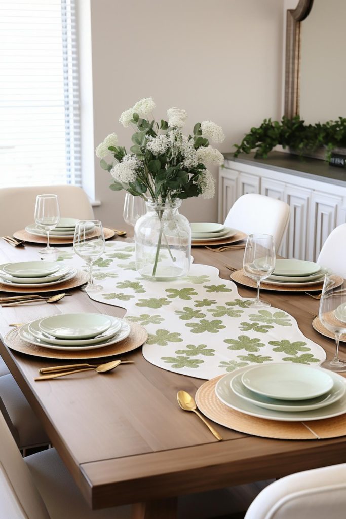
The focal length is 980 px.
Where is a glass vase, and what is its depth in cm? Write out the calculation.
Pixel: (162, 242)
Endpoints: (161, 281), (163, 204)
Span in the image = sqrt((163 - 161)^2 + (281 - 204)^2) = 77 px
Real span ≈ 23.8 cm
Distance from the camera = focal length * real span / span in the image = 980 * 23.8 / 77 = 302.9 cm
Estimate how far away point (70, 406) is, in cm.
220.4
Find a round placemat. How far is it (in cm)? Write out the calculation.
Pixel: (79, 355)
Endpoints: (8, 347), (146, 340)
Span in the image = sqrt((146 - 8)^2 + (347 - 340)^2) = 138 px
Real span ≈ 34.7 cm
Distance from the camera = focal length * real span / span in the image = 980 * 34.7 / 138 = 246.4 cm
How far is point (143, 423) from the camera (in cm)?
211.8
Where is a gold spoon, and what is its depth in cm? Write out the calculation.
Pixel: (99, 370)
Endpoints: (35, 379), (120, 363)
Span in the image = sqrt((120 - 35)^2 + (379 - 363)^2) = 86 px
Real span ≈ 20.9 cm
Distance from the camera = focal length * real span / span in the image = 980 * 20.9 / 86 = 238.2 cm
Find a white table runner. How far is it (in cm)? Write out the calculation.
Pixel: (196, 319)
Endpoints: (60, 259), (317, 365)
Span in the image = sqrt((317 - 60)^2 + (365 - 259)^2) = 278 px
Real span ≈ 76.5 cm
Distance from the camera = focal length * real span / span in the image = 980 * 76.5 / 278 = 269.7 cm
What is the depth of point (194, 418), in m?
2.137
